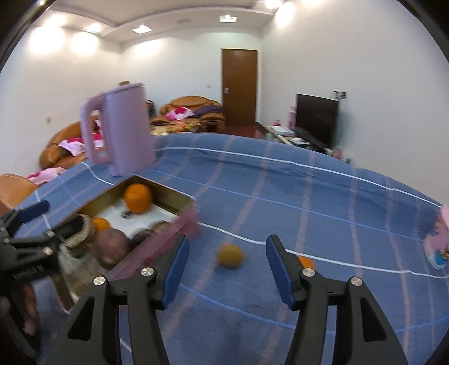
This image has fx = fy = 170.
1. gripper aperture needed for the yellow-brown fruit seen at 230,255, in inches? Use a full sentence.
In reality, the yellow-brown fruit seen at 230,255 is 1.2 inches wide.
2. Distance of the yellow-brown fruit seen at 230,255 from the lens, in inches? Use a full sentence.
The yellow-brown fruit seen at 230,255 is at a depth of 6.7 inches.
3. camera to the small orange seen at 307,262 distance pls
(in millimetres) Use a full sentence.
The z-distance from the camera to the small orange seen at 307,262 is 149 millimetres.
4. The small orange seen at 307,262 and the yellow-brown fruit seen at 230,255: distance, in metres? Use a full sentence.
A string stretched from the small orange seen at 307,262 to the yellow-brown fruit seen at 230,255 would measure 0.081 metres.
